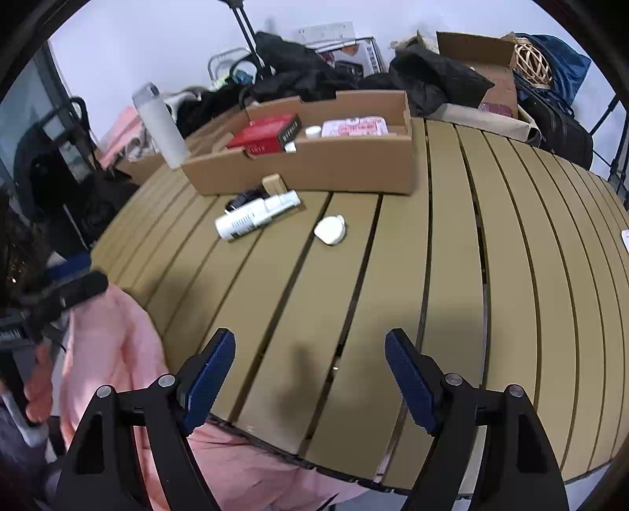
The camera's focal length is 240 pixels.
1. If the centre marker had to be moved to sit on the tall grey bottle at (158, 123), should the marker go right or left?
left
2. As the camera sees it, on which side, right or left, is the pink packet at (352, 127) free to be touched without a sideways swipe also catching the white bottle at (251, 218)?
right
